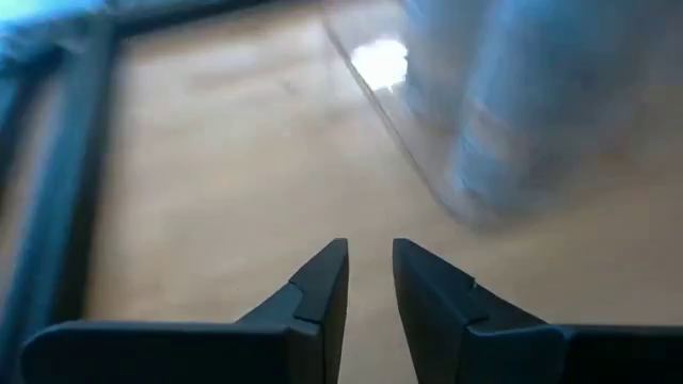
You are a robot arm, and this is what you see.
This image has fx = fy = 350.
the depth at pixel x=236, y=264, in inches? Its depth is about 5.9 inches.
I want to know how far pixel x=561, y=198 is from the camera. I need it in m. Roughly 0.151 metres.
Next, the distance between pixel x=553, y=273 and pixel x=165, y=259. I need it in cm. Around 16.3 centimetres.
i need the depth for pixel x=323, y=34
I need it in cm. It's about 24.0 centimetres away.
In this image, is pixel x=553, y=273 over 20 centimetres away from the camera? no
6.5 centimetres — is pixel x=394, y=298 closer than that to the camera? no
